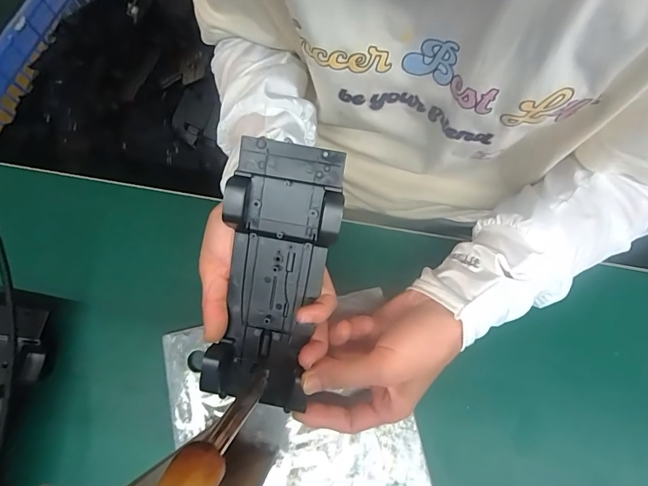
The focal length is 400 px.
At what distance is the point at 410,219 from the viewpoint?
49.8cm

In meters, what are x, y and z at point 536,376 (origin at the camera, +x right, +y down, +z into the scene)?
(0.183, 0.116, 0.344)

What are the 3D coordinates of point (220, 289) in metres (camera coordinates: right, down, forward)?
(-0.075, 0.034, 0.290)

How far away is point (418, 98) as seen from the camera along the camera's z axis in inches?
12.28

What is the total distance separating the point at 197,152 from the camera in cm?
83.1

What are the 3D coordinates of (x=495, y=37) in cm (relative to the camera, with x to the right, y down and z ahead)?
(9.9, -11.9, 23.0)

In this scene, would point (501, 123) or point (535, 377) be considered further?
point (535, 377)

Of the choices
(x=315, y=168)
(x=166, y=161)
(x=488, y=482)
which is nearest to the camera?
(x=315, y=168)

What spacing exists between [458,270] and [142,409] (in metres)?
0.299

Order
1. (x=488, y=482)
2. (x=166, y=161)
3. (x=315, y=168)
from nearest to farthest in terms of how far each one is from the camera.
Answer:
(x=315, y=168)
(x=488, y=482)
(x=166, y=161)

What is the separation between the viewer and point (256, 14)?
0.322m

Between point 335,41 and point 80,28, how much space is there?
90.7cm

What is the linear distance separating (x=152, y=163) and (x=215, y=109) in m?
0.174

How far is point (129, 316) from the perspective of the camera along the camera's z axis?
14.43 inches

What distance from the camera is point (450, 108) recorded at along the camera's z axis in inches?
11.38

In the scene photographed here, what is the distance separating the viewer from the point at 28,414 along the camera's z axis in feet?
1.045

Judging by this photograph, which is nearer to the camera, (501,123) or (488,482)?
(501,123)

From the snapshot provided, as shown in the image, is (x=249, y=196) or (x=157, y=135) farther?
(x=157, y=135)

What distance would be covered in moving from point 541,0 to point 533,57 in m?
0.031

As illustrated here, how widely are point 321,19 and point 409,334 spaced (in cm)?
21.9

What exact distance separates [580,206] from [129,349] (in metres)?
0.401

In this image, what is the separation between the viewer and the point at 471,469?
32.4 centimetres

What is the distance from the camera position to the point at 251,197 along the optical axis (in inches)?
10.72
